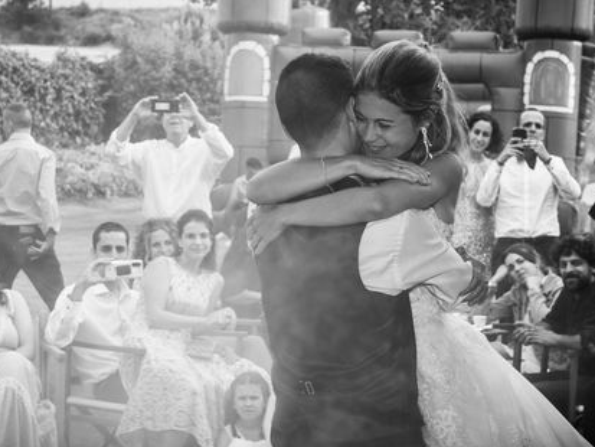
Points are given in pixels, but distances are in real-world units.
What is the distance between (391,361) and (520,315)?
262 cm

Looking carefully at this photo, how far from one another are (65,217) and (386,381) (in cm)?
1145

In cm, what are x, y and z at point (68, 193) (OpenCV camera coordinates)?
(-327, -42, 1408)

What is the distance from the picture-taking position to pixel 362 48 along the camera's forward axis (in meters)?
8.95

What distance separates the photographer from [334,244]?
1.72 metres

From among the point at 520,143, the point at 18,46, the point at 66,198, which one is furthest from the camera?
the point at 18,46

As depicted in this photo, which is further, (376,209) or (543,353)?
(543,353)

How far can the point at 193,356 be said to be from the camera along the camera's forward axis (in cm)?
384

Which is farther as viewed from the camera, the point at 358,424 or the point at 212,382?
the point at 212,382

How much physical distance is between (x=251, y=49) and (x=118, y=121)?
8.38 m

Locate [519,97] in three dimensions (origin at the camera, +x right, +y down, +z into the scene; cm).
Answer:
(188, -107, 844)

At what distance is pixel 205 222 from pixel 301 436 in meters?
2.27

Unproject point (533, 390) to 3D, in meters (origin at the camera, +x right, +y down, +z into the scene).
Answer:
(0.44, 0.31, 1.89)

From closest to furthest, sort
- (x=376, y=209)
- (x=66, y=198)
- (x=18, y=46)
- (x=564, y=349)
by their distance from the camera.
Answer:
(x=376, y=209) → (x=564, y=349) → (x=66, y=198) → (x=18, y=46)

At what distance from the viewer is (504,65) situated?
842cm

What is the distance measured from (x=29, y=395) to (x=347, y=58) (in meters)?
5.68

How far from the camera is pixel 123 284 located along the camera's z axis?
13.5 ft

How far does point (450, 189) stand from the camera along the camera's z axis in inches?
71.6

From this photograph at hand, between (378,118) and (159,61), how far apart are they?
16.0m

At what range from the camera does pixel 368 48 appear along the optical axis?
366 inches

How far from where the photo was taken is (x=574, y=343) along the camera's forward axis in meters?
3.65

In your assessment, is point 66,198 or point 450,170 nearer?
point 450,170

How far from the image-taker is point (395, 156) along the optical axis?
6.02ft
